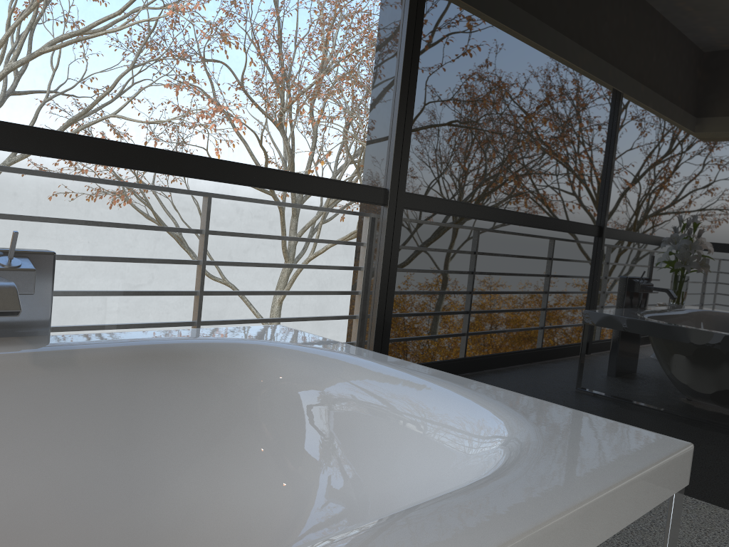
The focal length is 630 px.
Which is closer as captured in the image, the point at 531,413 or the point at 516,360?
the point at 531,413

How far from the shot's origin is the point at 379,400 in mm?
1585

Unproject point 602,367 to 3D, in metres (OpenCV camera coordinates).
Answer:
(0.97, 0.41, 2.57)

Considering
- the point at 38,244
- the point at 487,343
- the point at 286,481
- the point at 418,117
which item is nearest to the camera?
the point at 286,481

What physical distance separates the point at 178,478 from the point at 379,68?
6958 mm

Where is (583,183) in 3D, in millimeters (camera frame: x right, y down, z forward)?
(919, -351, 2649)

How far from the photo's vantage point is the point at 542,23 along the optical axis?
110 inches

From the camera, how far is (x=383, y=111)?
7620mm

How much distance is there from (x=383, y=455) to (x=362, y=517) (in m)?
0.15

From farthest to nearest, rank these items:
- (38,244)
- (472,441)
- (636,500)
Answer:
1. (38,244)
2. (472,441)
3. (636,500)

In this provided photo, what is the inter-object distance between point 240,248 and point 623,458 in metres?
3.61

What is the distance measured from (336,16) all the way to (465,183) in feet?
47.8

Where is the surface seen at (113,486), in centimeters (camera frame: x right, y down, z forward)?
(-59, 52, 148)

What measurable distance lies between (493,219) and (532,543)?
7.43 ft

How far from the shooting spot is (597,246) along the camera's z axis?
260cm

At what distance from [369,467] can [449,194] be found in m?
1.85

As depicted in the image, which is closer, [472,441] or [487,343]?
[472,441]

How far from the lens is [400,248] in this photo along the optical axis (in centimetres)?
335

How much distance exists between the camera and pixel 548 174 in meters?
2.76

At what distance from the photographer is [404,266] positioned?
332 cm

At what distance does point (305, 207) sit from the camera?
22.4 feet

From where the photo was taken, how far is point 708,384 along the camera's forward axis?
2.30m

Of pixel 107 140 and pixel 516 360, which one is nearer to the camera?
pixel 107 140
